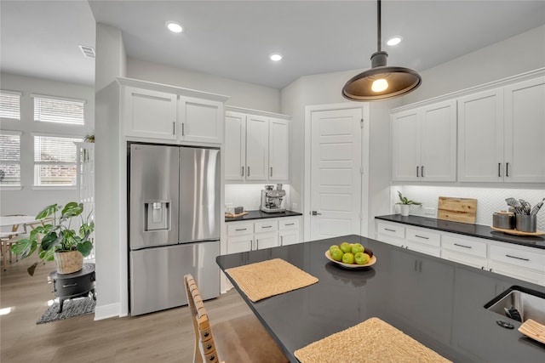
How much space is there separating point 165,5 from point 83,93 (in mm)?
3942

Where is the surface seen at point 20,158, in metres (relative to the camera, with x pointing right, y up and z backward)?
(-4.77, 0.43, -4.38)

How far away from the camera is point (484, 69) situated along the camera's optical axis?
2750 mm

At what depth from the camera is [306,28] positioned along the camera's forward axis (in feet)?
8.18

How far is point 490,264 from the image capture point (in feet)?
7.28

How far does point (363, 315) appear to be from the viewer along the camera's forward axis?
95cm

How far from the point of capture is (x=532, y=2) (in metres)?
2.05

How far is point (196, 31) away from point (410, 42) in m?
2.44

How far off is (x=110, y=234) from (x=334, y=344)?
2.64m

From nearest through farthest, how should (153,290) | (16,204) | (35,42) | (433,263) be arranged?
(433,263) < (153,290) < (35,42) < (16,204)

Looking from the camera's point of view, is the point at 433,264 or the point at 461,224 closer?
the point at 433,264

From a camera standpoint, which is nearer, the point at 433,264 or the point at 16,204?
the point at 433,264

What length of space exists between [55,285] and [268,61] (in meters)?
3.70

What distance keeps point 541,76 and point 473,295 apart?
2.41 meters

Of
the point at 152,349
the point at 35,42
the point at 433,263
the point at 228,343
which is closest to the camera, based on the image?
the point at 228,343

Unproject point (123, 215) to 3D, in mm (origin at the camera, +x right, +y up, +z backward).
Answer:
(-1572, -360, -2449)

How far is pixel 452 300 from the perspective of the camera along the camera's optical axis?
105 cm

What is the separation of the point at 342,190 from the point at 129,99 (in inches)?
114

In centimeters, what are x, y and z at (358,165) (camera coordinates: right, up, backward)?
(124, 23, -334)

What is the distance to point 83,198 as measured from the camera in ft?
11.2

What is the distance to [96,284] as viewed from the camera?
2473 millimetres

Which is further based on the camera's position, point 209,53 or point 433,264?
point 209,53

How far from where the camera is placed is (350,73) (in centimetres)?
339
